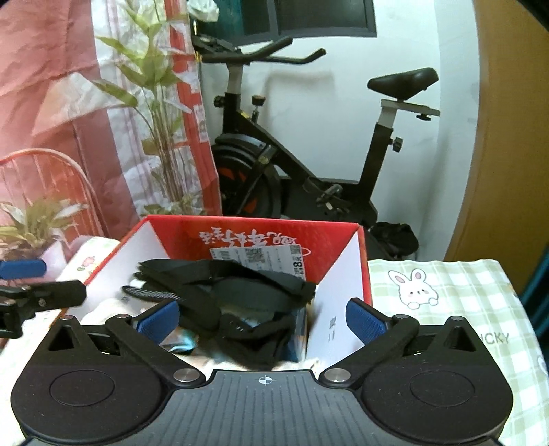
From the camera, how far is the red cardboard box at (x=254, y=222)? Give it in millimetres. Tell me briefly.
Looks like 319 mm.
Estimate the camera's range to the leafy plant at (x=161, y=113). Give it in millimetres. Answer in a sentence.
The depth is 697 mm.
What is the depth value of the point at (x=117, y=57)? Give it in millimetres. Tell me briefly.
Around 488 mm.
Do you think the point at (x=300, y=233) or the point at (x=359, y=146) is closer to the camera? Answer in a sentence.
That's the point at (x=300, y=233).
